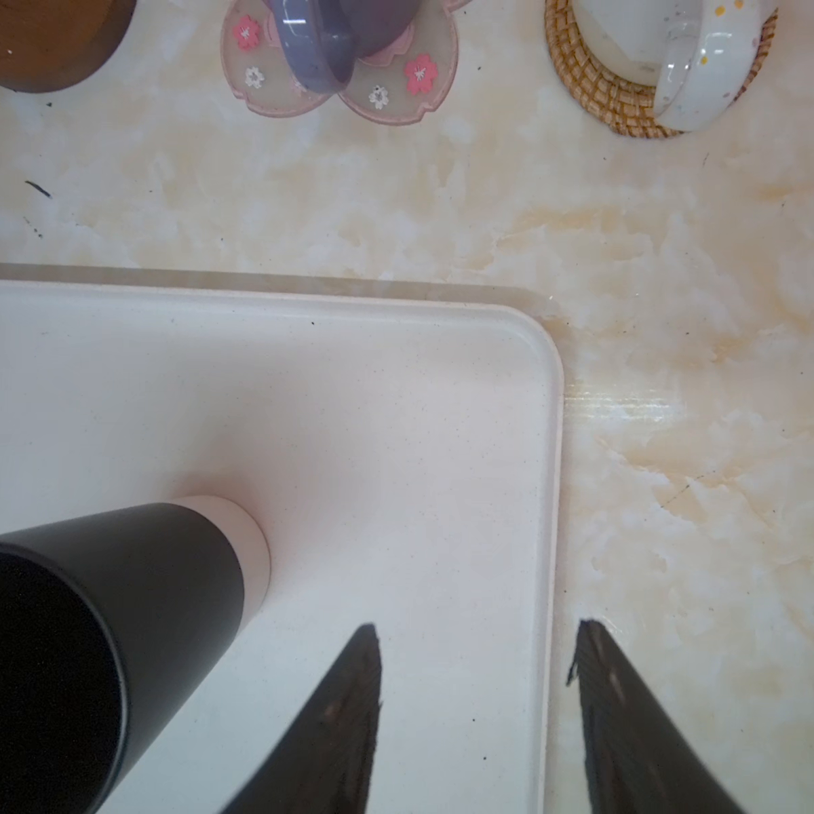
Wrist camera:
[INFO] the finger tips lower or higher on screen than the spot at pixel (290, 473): lower
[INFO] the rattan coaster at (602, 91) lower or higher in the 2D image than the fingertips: higher
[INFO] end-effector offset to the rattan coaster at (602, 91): 5.9 cm to the right / 11.1 cm up / 19.2 cm forward
